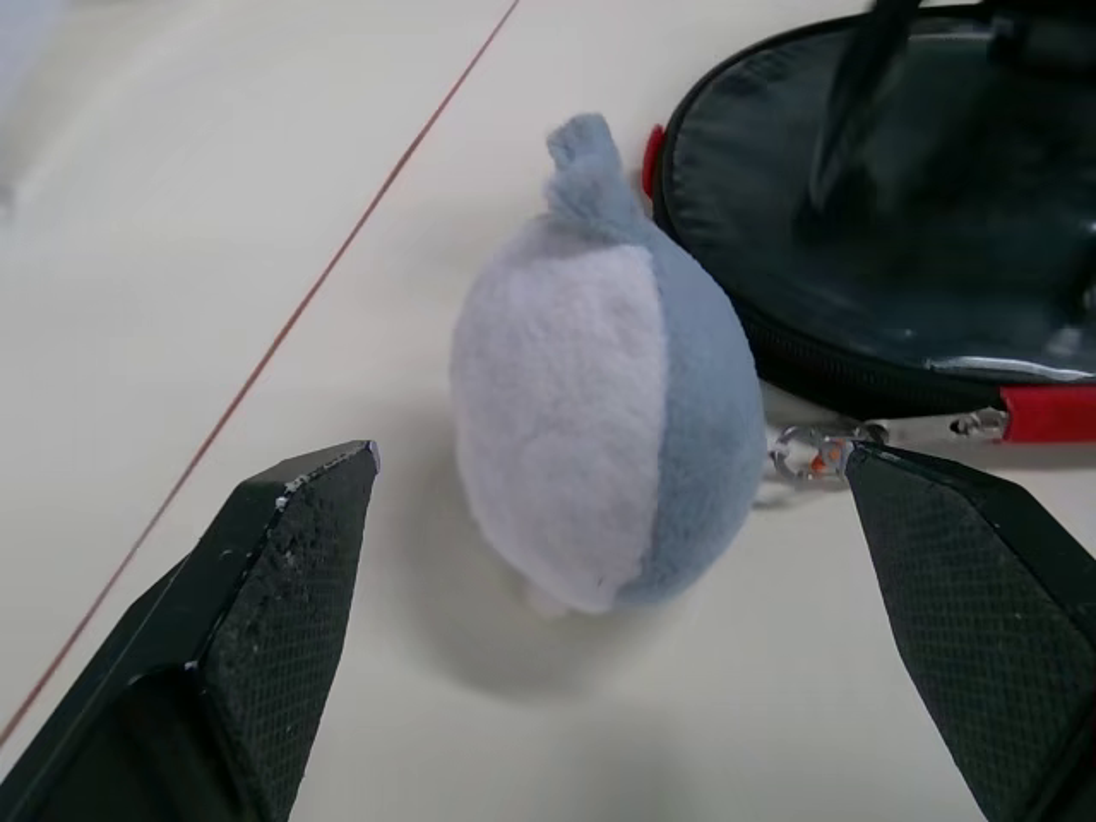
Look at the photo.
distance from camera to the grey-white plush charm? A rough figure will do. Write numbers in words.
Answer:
one hundred sixteen millimetres
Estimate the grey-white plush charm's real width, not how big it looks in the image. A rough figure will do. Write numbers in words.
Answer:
sixty-one millimetres
